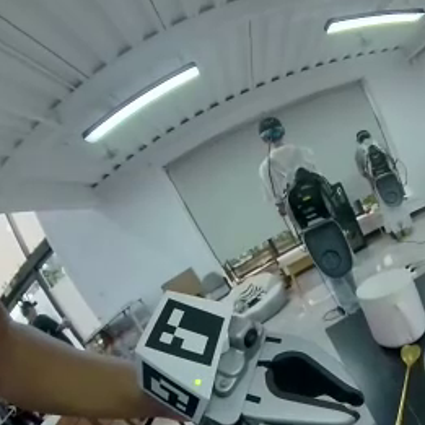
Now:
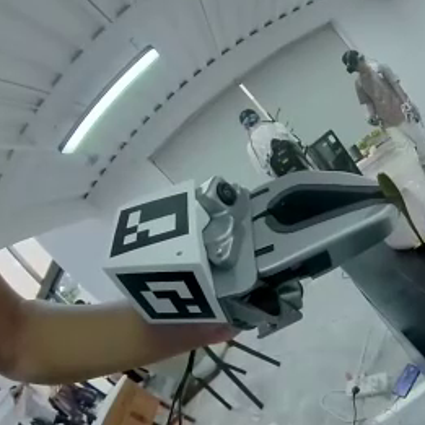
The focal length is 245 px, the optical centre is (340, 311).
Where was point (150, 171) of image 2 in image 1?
[162, 180]
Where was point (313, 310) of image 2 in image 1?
hidden
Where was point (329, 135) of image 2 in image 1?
[338, 187]
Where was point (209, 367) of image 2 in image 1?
hidden
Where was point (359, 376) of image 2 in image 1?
out of view
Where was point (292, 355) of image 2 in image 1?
hidden
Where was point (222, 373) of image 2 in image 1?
hidden
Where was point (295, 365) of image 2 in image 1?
hidden
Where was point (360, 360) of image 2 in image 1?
hidden
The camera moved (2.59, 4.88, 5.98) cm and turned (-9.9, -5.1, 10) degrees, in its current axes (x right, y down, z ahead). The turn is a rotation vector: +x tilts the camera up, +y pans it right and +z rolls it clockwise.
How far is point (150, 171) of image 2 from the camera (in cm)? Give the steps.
In image 1: (162, 180)
Lens distortion: too large to triangulate
Estimated depth ~ 271.2 cm
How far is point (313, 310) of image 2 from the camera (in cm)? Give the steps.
In image 1: hidden, so can't triangulate
Estimated depth ~ 194.0 cm
